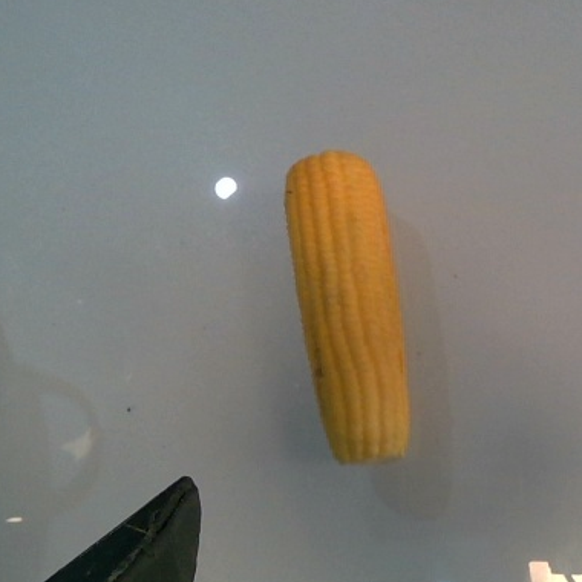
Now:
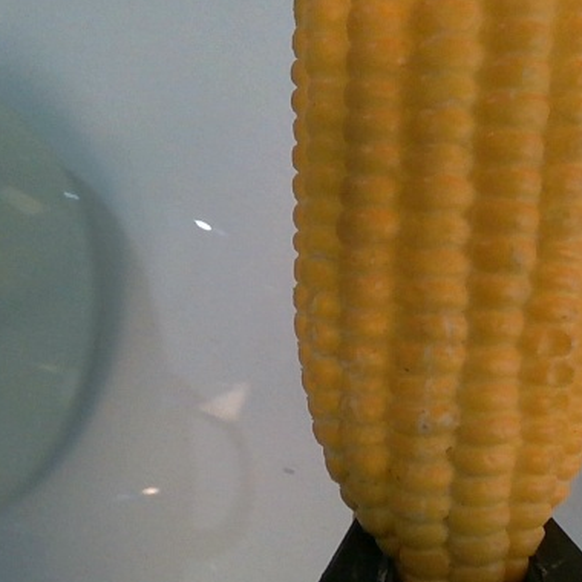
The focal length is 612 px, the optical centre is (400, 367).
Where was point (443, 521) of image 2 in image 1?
moved
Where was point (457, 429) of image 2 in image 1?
moved
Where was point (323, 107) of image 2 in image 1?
moved
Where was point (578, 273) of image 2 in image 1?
moved
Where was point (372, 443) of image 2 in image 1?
moved
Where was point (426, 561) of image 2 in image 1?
moved
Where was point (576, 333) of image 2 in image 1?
moved
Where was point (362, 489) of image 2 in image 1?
moved
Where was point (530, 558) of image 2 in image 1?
on the gripper
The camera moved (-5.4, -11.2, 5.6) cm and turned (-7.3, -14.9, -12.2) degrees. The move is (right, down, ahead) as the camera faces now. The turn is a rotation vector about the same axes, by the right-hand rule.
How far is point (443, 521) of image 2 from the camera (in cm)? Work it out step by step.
Same point in image 1: it moved, so can't triangulate
Depth by eye ≈ 7.2 cm
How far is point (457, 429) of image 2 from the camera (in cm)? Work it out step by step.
Same point in image 1: it moved, so can't triangulate
Depth by eye ≈ 6.9 cm
